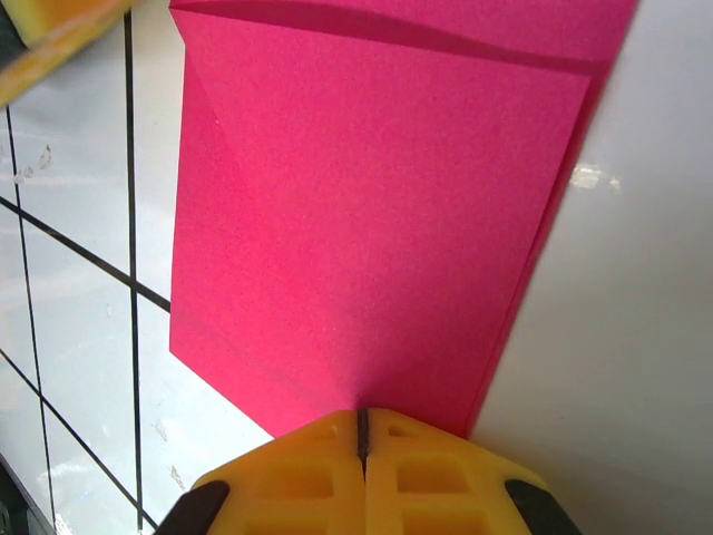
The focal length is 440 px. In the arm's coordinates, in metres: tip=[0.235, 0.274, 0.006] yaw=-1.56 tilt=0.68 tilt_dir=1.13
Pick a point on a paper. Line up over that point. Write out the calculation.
Paper: pixel (377, 161)
Going straight down, the gripper lands at: (369, 431)
Gap right in the image ≈ 0.005 m
Gap up in the image ≈ 0.056 m
Image right, in the arm's axes = (cos(yaw), sin(yaw)) = (cos(-1.56), sin(-1.56)) = (0.011, -1.000)
Image up, in the arm's axes = (-sin(yaw), cos(yaw)) = (1.000, 0.011)
Move = gap right × image right + gap up × image up = 0.005 × (0.011, -1.000) + 0.056 × (1.000, 0.011) = (0.056, -0.004) m
Target = tip + move = (0.235, 0.274) + (0.056, -0.004) = (0.291, 0.270) m
Distance to move = √(0.056² + (-0.004)²) = 0.056 m
Lined up already (within 0.02 m)? 0.056 ≥ 0.02, so no
